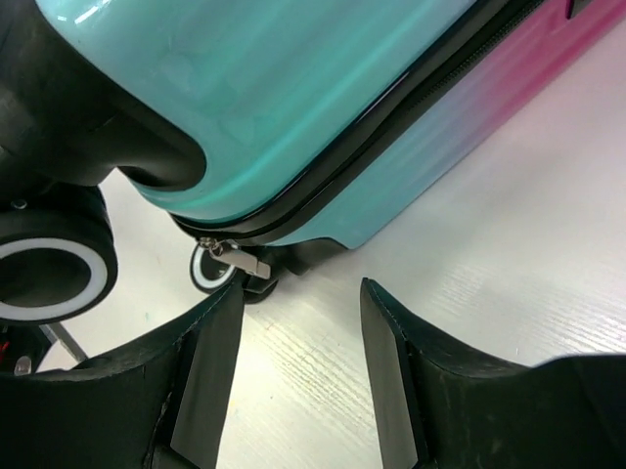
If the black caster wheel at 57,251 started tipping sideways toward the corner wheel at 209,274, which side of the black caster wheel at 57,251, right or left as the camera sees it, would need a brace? Right
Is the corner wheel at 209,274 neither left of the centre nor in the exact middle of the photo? No
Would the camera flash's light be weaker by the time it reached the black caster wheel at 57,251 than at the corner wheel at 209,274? No
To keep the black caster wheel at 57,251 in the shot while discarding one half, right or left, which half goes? Right
